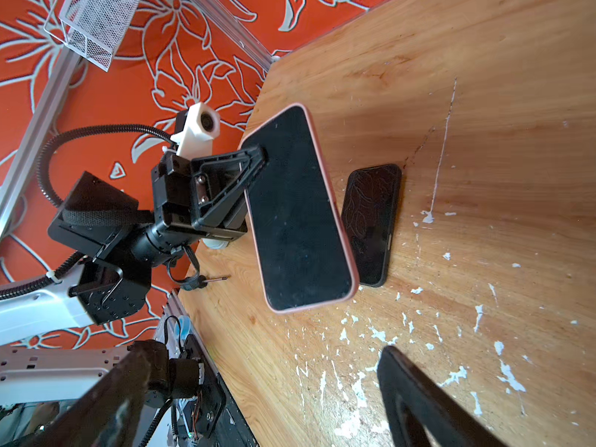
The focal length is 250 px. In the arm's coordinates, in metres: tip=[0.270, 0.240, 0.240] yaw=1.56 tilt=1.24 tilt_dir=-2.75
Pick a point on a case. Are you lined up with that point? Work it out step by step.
Case: at (301, 208)
Where the gripper would land, going straight down: (460, 384)
Gap right in the image ≈ -0.024 m
Gap up in the image ≈ 0.108 m
Image right, in the arm's axes = (cos(yaw), sin(yaw)) = (cos(1.56), sin(1.56)) = (0.011, 1.000)
Image up, in the arm's axes = (-sin(yaw), cos(yaw)) = (-1.000, 0.011)
Move = gap right × image right + gap up × image up = -0.024 × (0.011, 1.000) + 0.108 × (-1.000, 0.011) = (-0.108, -0.023) m
Target = tip + move = (0.270, 0.240) + (-0.108, -0.023) = (0.162, 0.217) m
Length of the move = √((-0.108)² + (-0.023)²) = 0.110 m
Lined up (within 0.02 m)? 0.110 ≥ 0.02, so no
